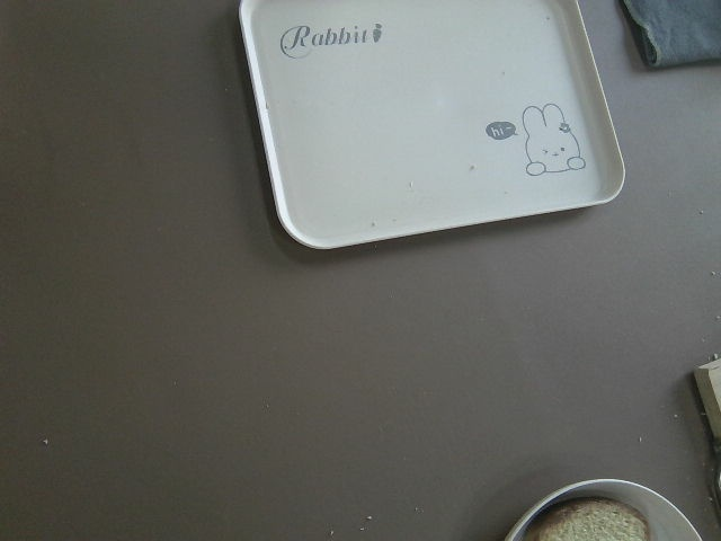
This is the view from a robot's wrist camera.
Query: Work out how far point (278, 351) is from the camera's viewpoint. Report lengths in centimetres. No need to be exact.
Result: The z-distance from the camera to point (278, 351) is 38 cm.
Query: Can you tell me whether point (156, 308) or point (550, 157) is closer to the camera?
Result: Of point (156, 308) and point (550, 157), the lower depth value goes to point (156, 308).
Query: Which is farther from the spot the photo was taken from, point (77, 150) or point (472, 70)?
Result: When point (77, 150) and point (472, 70) are compared by camera distance, the farther is point (472, 70).
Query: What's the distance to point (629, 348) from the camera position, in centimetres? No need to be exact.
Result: From the lens, point (629, 348) is about 44 cm away.
